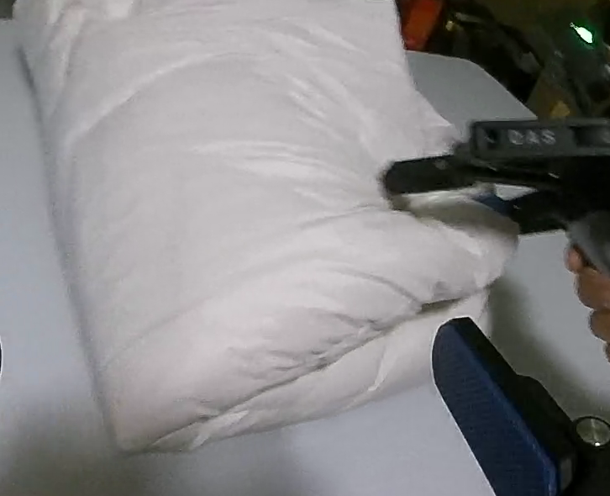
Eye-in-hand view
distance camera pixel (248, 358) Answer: 0.215 m
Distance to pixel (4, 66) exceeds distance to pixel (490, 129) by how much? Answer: 0.214 m
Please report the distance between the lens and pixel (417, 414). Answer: 0.309 m
